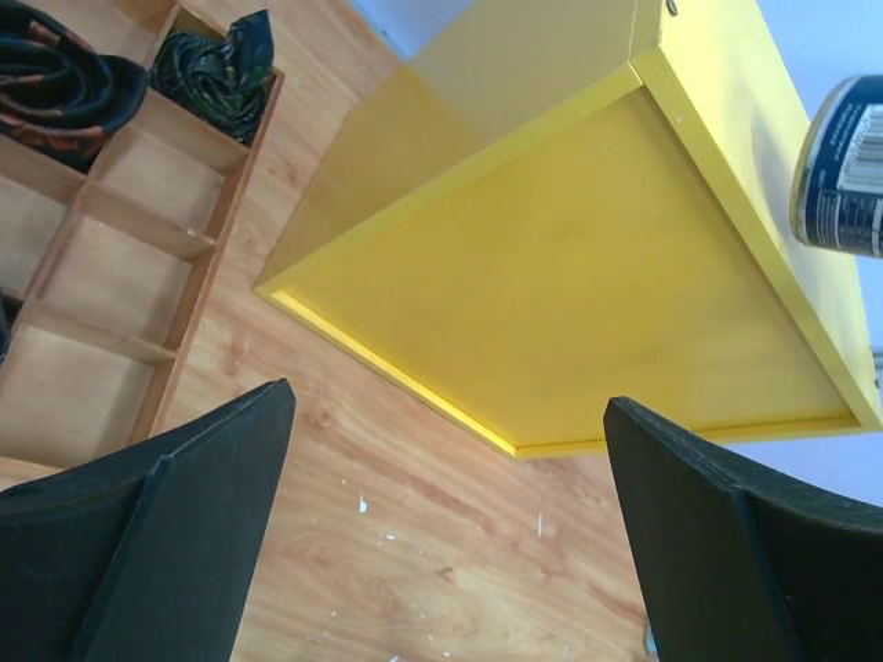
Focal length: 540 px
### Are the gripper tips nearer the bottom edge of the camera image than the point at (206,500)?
no

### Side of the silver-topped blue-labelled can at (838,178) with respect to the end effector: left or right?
right

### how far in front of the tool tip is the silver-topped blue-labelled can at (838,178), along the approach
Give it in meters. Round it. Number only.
0.13

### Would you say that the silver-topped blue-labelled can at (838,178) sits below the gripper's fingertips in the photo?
no

